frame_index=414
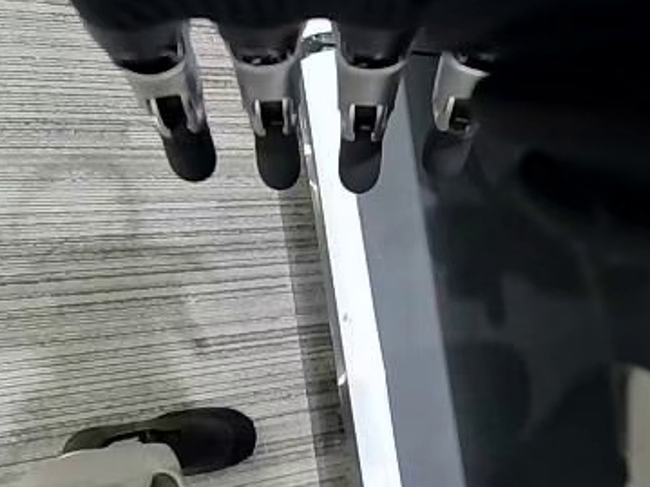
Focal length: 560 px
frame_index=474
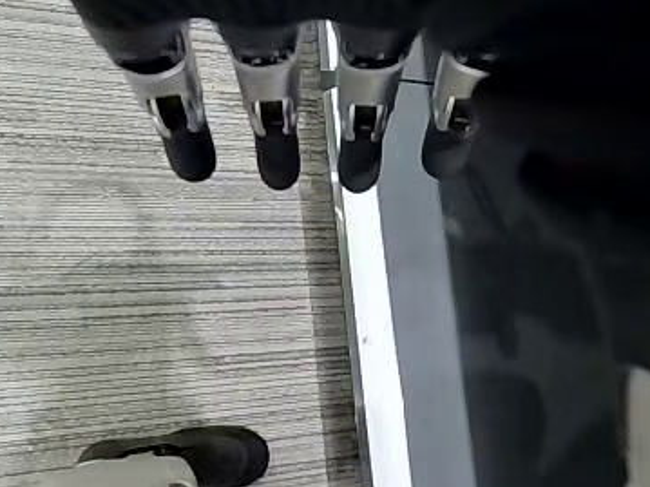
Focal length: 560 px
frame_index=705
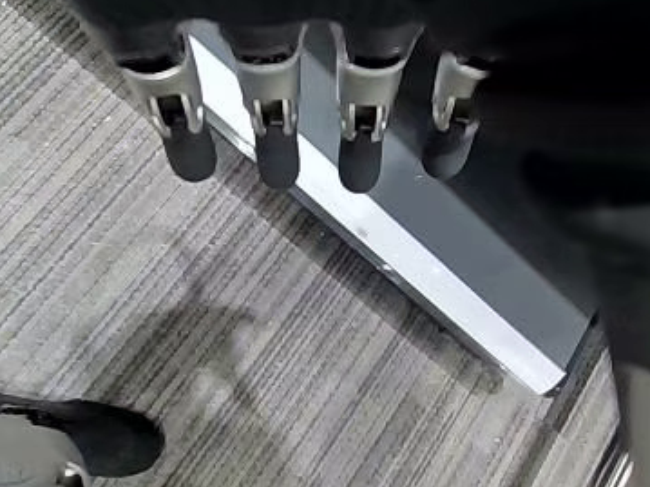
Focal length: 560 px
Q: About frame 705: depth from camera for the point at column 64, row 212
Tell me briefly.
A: About 58.2 centimetres.
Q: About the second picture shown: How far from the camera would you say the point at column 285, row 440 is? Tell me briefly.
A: It's about 62.3 centimetres away.
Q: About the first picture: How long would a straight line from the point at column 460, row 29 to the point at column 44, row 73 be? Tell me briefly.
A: About 67.4 centimetres.
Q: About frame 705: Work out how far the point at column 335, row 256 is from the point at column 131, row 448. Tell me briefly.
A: Straight line: 29.7 centimetres.
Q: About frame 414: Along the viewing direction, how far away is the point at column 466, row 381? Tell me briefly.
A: 54.6 centimetres or so.
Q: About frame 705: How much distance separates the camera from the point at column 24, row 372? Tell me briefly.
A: Somewhere near 54.5 centimetres.
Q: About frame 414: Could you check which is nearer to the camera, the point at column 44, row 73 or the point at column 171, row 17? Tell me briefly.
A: The point at column 171, row 17 is closest.
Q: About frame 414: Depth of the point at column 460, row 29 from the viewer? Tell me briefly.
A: The depth is 6.4 centimetres.
